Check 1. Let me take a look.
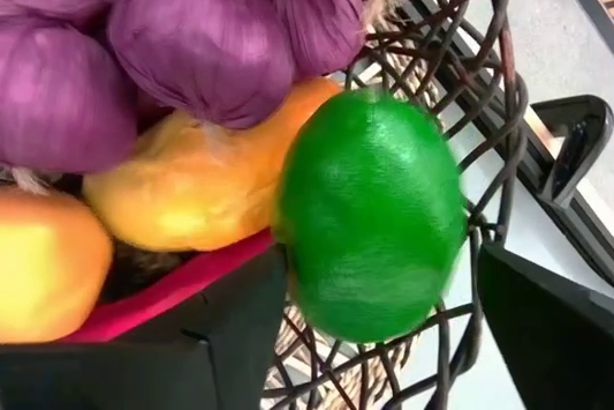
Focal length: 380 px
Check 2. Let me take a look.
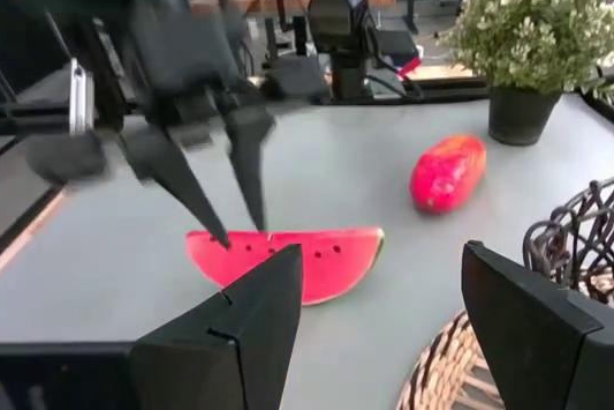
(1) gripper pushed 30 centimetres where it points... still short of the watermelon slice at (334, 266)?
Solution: No
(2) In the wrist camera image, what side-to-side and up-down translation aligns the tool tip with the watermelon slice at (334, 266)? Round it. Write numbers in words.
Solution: Left three centimetres, down nine centimetres
